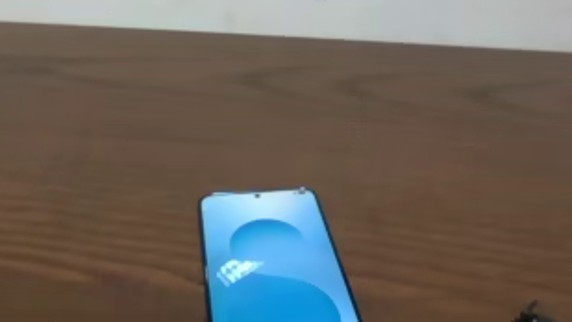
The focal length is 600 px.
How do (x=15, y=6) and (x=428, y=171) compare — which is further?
(x=15, y=6)

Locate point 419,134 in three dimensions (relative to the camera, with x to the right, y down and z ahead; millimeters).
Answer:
(101, -21, 474)

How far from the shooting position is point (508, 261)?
364 mm

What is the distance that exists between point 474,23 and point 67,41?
15.96 inches

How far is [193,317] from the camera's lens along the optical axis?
312mm

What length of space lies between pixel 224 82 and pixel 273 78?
0.043m

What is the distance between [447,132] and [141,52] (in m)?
0.290

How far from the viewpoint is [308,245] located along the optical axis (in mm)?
350

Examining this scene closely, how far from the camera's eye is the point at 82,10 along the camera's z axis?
1.994ft

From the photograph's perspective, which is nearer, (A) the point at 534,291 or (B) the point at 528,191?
(A) the point at 534,291

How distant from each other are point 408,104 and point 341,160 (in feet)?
0.342

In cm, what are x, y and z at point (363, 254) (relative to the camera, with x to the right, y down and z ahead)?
(4.4, 5.4, 36.1)

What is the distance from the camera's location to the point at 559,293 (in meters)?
0.346

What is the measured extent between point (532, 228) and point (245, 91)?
0.245m

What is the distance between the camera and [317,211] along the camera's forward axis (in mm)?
377

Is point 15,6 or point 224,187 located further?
point 15,6

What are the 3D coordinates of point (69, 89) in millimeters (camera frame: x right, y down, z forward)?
(-186, -61, 498)

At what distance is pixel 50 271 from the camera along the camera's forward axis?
0.330 metres

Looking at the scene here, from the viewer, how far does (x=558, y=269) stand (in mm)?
361

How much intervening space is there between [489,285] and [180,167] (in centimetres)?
20.9

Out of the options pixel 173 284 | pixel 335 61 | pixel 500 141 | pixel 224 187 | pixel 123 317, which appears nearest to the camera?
pixel 123 317

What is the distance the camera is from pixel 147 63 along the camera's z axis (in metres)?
0.546

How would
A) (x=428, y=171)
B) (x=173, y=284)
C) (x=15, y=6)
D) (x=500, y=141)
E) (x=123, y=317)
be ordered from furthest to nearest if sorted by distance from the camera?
(x=15, y=6) > (x=500, y=141) > (x=428, y=171) > (x=173, y=284) > (x=123, y=317)
